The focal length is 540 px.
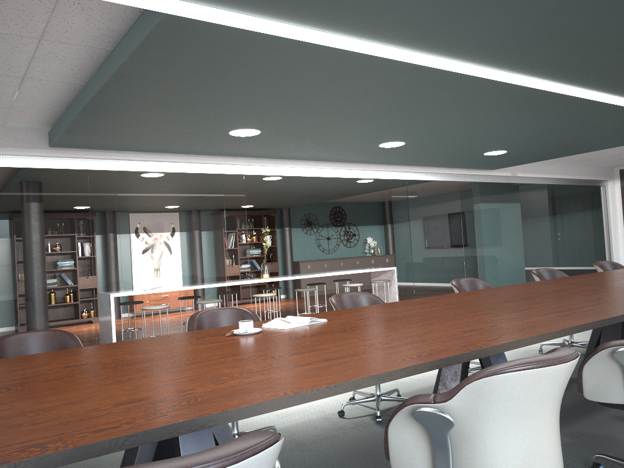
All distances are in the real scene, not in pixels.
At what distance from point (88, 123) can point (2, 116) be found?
2.59ft

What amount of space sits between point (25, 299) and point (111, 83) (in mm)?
2297

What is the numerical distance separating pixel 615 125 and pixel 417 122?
203 centimetres

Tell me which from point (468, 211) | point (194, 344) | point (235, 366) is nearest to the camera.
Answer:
point (235, 366)

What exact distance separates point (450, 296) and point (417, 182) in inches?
141

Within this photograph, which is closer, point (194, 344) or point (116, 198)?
point (194, 344)

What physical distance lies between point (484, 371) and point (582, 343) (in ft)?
13.2

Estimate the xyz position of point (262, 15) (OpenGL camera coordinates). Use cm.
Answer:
(-20, 89, -220)

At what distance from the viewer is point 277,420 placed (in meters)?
3.45

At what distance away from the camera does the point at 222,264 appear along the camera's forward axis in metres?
5.32

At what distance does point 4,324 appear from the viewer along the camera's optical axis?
13.9ft

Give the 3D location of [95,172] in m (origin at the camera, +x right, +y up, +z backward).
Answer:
(-1.87, 0.53, -4.69)

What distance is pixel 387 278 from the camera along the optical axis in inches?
357

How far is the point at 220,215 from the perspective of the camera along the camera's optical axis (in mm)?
5335

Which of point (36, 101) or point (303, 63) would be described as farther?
point (36, 101)

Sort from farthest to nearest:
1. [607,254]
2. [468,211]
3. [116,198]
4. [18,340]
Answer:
[607,254]
[468,211]
[116,198]
[18,340]

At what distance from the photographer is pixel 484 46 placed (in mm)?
2700

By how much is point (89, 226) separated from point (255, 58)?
268 cm

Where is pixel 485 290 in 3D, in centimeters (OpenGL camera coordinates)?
(122, -40, -378)

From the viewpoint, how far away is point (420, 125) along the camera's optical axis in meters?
4.43

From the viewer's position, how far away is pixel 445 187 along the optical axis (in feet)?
23.7

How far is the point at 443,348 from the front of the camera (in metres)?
1.84
